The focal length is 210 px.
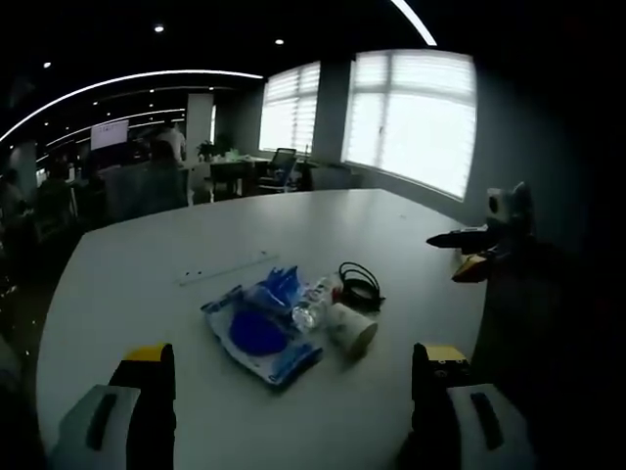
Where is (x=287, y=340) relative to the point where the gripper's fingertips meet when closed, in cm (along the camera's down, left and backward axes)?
(11.3, 2.6, -22.1)

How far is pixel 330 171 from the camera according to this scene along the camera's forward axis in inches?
68.02

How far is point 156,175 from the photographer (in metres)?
0.918

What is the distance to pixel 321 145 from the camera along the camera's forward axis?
3.032 meters

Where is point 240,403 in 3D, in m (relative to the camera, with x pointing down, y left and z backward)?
(0.227, 0.092, -0.233)

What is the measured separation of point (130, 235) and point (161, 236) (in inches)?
7.21

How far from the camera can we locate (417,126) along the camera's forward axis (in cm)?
179.2

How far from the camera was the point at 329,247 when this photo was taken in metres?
0.650

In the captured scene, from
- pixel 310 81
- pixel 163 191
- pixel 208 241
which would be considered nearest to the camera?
pixel 208 241

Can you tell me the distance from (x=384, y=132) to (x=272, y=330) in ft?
8.644

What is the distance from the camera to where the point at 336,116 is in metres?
2.615

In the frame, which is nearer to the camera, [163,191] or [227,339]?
[227,339]

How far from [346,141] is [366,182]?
0.694 metres

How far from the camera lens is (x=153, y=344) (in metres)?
0.288

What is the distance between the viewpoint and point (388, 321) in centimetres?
39.4

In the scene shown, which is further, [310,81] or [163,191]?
[310,81]

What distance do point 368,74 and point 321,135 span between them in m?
1.282

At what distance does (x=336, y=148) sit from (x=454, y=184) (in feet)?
5.795

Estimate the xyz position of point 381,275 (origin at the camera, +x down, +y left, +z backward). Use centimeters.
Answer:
(7.4, -21.4, -53.6)

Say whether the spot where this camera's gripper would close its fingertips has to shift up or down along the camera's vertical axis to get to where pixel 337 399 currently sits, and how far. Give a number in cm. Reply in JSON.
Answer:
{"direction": "down", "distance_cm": 17.7}

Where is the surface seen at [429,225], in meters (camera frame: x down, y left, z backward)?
(-0.123, -0.680, -0.966)

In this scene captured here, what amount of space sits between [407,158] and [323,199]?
5.368ft

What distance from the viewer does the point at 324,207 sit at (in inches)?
38.92

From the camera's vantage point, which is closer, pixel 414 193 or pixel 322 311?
pixel 322 311

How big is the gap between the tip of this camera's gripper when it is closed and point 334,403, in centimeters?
22.2

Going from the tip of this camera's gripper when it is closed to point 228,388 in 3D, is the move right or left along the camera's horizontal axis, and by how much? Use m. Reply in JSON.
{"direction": "left", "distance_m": 0.112}

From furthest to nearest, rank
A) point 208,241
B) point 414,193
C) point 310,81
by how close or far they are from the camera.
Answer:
point 310,81 > point 414,193 > point 208,241
